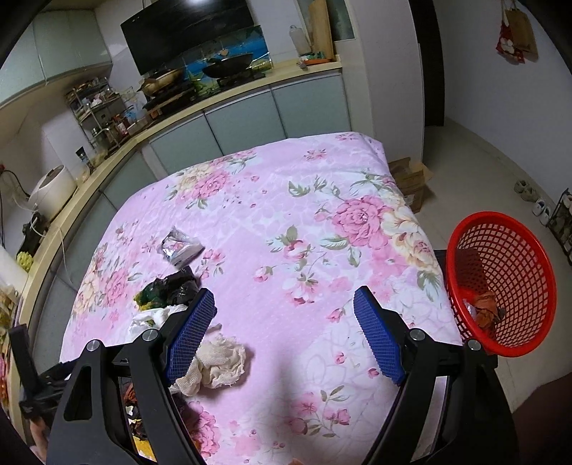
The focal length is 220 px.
Quick one: depth of the dark green-black wrapper seen at (168,289)?
A. 22.5 centimeters
B. 12.6 centimeters
A
What's the spatial distance between the cream crumpled cloth wad seen at (215,365) and the silvery packet seen at (181,246)?
A. 24.8 centimeters
B. 17.3 centimeters
B
Where along the depth axis is the silvery packet seen at (181,246), counting from the camera?
A. 28.1 centimeters
B. 130.7 centimeters
C. 60.6 centimeters
D. 282.1 centimeters
A
Check whether the distance from the camera to the spot at (439,81) exceeds 100 centimeters.
A. Yes
B. No
A
What's nearer the camera in this picture, the spot at (169,155) or the cream crumpled cloth wad seen at (215,365)?
A. the cream crumpled cloth wad seen at (215,365)
B. the spot at (169,155)
A
What is the distance between the camera and the spot at (388,301)?
A. 36.2 centimeters
B. 9.3 centimeters
C. 71.3 centimeters
D. 18.3 centimeters
D
the depth at the spot at (308,153)?
A. 21.5 centimeters
B. 40.1 centimeters
C. 11.5 centimeters
B
